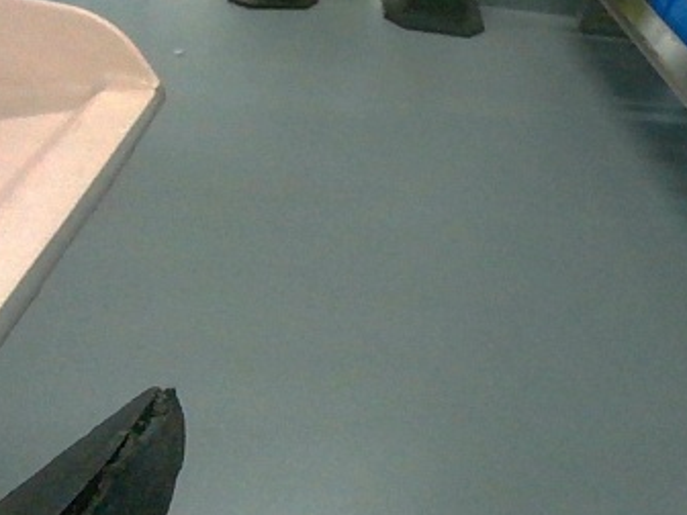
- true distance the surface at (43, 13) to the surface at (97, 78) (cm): 3.1
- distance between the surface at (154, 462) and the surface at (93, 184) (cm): 19.7
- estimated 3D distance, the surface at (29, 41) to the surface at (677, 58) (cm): 199.7
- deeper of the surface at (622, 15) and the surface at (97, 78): surface at (622, 15)
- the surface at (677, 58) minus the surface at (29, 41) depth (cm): 169.0
